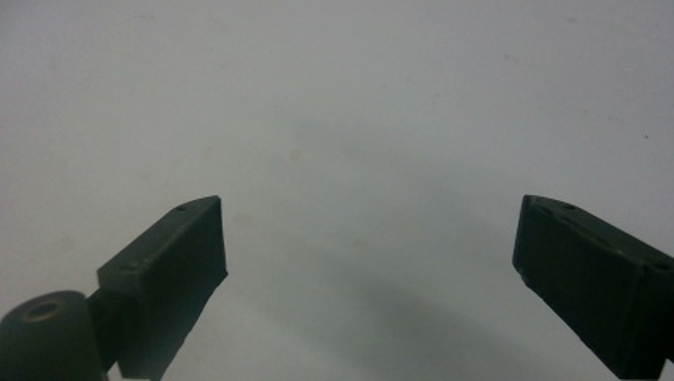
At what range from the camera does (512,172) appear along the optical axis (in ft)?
0.552

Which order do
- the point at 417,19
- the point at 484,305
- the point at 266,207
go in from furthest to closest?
the point at 417,19
the point at 266,207
the point at 484,305

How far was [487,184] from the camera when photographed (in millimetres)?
166

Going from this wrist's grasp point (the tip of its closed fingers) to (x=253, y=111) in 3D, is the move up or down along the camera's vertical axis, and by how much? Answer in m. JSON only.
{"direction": "up", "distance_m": 0.050}

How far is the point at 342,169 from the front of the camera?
17.4 centimetres

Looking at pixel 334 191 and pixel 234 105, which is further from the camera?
pixel 234 105

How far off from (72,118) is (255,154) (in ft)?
0.369

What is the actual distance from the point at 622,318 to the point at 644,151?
150mm

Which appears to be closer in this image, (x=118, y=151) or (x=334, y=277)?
(x=334, y=277)

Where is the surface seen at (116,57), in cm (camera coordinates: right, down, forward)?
(-14.1, -8.5, 22.0)

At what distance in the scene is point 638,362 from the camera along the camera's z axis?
0.063 metres

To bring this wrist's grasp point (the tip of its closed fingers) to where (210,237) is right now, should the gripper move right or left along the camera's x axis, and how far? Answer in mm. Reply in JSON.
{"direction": "left", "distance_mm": 40}

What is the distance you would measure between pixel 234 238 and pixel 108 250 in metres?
0.059

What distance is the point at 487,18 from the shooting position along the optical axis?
0.701 ft

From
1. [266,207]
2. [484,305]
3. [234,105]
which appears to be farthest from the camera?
[234,105]

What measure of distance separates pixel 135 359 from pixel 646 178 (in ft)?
0.699

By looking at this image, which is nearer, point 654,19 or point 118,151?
point 118,151

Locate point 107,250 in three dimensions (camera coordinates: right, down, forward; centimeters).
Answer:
(-10.8, 2.8, 16.1)

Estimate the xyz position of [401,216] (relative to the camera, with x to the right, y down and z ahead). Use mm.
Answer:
(30, 12, 162)

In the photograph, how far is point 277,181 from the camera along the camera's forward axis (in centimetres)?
17.2

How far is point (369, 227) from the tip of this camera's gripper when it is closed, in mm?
49

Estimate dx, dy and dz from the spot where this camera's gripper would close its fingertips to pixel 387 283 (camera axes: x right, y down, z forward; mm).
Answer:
(13, 34, 37)

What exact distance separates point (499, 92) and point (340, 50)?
95mm

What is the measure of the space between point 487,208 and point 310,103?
0.349 ft

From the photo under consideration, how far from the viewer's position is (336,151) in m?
0.178

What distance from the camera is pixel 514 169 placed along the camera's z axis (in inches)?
6.65

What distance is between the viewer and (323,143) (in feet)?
0.592
